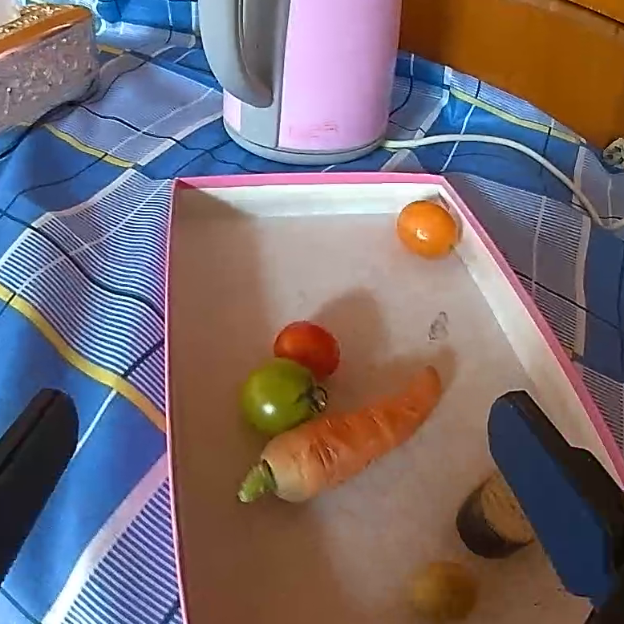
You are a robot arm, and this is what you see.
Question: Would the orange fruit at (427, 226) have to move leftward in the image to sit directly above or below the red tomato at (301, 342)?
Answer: yes

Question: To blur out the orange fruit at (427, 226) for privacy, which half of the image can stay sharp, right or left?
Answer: left

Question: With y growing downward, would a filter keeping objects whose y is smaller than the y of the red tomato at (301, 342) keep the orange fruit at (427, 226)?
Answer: yes

